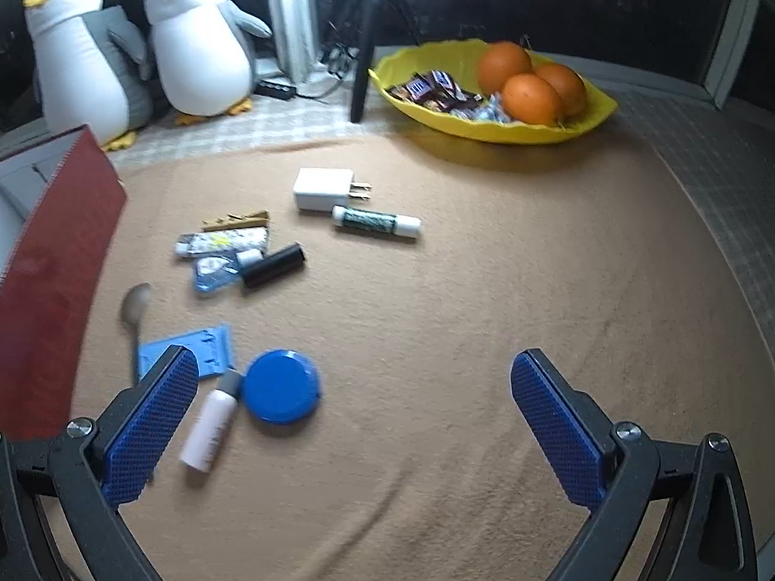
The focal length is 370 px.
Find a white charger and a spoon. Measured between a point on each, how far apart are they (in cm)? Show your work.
White charger: at (319, 188), depth ≈ 31.6 cm
Spoon: at (134, 306), depth ≈ 26.6 cm
Gap across the image ≈ 18.0 cm
Depth gap = 31.6 − 26.6 = 5.0 cm
Distance = √(gap across the image² + depth gap²) = √(18.0² + 5.0²) = 18.7 cm
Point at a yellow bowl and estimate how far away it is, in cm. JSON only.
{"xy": [457, 57], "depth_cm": 44.9}
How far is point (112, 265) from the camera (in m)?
0.30
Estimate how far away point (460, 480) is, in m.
0.19
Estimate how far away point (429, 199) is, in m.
0.33
